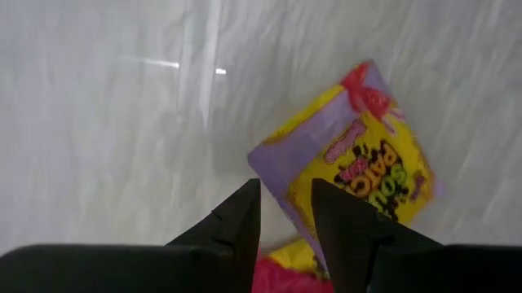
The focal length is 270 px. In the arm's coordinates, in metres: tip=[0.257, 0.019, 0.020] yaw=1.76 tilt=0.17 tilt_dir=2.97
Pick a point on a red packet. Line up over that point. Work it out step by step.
Red packet: at (280, 276)
Going straight down, the gripper lands at: (287, 195)
Gap right in the image ≈ -0.001 m
Gap up in the image ≈ -0.051 m
Image right, in the arm's axes = (cos(yaw), sin(yaw)) = (cos(1.76), sin(1.76)) = (-0.188, 0.982)
Image up, in the arm's axes = (-sin(yaw), cos(yaw)) = (-0.982, -0.188)
Move = gap right * image right + gap up * image up = -0.001 * (-0.188, 0.982) + (-0.051) * (-0.982, -0.188) = (0.050, 0.009) m
New position = tip + move = (0.257, 0.019) + (0.050, 0.009) = (0.307, 0.028) m
Distance to move = sqrt(0.050^2 + 0.009^2) = 0.051 m
Lined up already (within 0.02 m)? 0.051 >= 0.02, so no
